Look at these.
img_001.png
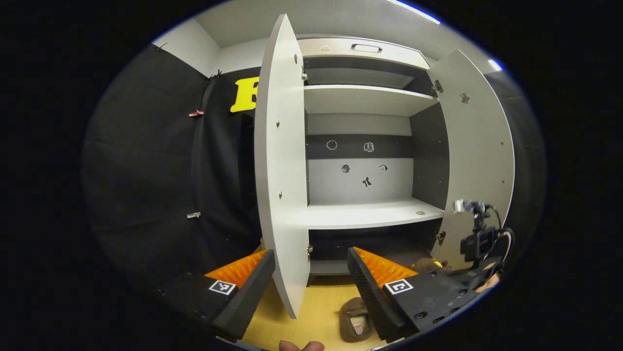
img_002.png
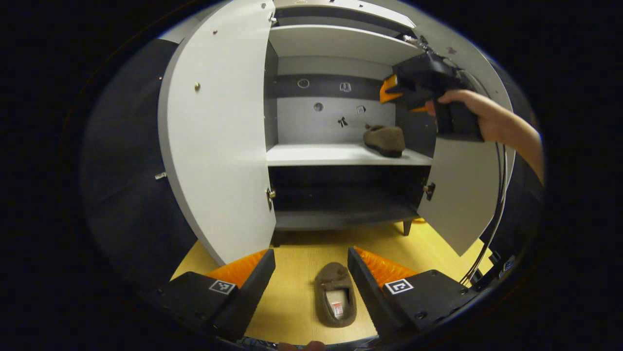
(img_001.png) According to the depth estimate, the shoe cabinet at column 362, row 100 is 472 millimeters from the camera.
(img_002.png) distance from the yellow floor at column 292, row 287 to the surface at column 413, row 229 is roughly 507 millimeters
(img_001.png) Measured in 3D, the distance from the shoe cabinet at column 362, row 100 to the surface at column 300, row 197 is 441 millimeters.
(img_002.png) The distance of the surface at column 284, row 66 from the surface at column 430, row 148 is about 628 millimeters.
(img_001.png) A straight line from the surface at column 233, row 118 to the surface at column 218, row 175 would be 435 millimeters long.
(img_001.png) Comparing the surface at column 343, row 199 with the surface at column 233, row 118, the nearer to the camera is the surface at column 343, row 199.
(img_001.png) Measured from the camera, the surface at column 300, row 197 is 322 millimeters away.
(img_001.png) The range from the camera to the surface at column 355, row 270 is 108 millimeters.
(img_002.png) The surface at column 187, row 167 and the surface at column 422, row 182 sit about 543 millimeters from each other.
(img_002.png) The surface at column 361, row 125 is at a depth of 586 millimeters.
